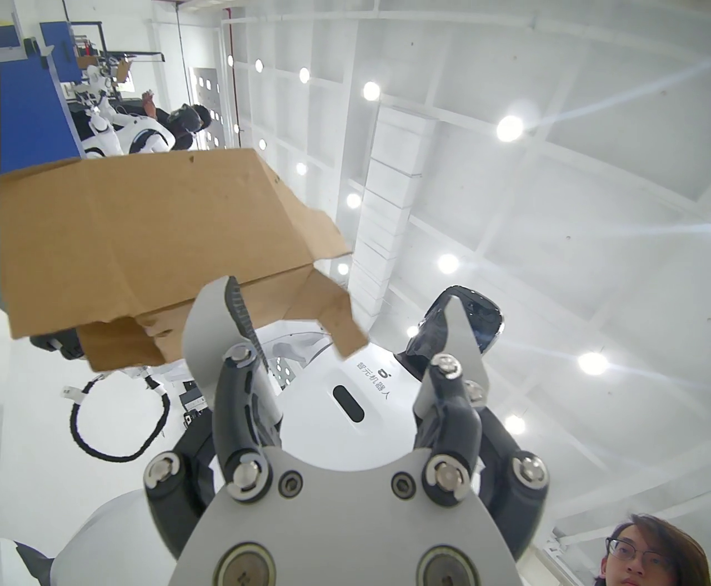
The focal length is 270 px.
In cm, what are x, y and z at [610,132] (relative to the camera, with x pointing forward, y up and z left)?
(316.6, 220.5, -347.9)

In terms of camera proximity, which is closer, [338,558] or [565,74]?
[338,558]

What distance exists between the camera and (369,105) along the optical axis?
5235mm

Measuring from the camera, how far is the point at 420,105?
4570 millimetres

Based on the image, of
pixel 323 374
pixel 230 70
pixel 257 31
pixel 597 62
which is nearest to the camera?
pixel 323 374

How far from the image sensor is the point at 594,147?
3.341 metres

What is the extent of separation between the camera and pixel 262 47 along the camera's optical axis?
6.199m

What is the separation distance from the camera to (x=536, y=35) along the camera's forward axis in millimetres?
3276

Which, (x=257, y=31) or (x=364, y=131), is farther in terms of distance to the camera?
(x=257, y=31)

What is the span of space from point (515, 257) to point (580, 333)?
5.012ft

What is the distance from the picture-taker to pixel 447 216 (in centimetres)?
494.9

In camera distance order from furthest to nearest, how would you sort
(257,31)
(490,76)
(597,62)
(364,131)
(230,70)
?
(230,70) → (257,31) → (364,131) → (490,76) → (597,62)

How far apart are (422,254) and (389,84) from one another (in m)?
3.290

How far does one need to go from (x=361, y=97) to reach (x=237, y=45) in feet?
14.764

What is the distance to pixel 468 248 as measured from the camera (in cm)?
484.8

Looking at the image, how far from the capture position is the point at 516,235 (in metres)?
4.277

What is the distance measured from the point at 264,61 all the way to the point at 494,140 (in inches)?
236.11

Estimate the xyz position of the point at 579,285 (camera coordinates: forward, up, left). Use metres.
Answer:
(3.879, 0.223, -3.543)

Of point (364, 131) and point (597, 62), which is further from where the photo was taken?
point (364, 131)

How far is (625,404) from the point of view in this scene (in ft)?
12.164

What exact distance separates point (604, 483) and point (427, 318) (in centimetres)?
583.0

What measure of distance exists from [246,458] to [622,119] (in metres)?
5.221

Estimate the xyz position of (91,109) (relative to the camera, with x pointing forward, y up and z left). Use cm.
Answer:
(143.1, 113.6, 151.7)
